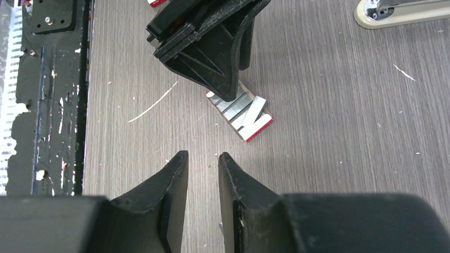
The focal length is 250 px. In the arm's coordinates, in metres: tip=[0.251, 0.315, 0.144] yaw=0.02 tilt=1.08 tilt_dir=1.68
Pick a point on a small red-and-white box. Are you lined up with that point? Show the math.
Small red-and-white box: pixel (155, 0)
Going straight down, the gripper lands at: (223, 166)
Gap right in the picture ≈ -0.083 m
Gap up in the picture ≈ 0.213 m
Picture right, in the arm's axes = (cos(yaw), sin(yaw)) = (cos(0.02), sin(0.02)) = (1.000, 0.020)
Picture up, in the arm's axes = (-sin(yaw), cos(yaw)) = (-0.020, 1.000)
Move = gap right × picture right + gap up × picture up = -0.083 × (1.000, 0.020) + 0.213 × (-0.020, 1.000) = (-0.087, 0.211) m
Target = tip + move = (0.251, 0.315) + (-0.087, 0.211) = (0.164, 0.526) m
Distance to move = √((-0.087)² + 0.211²) = 0.228 m
Lined up (within 0.02 m)? 0.228 ≥ 0.02, so no
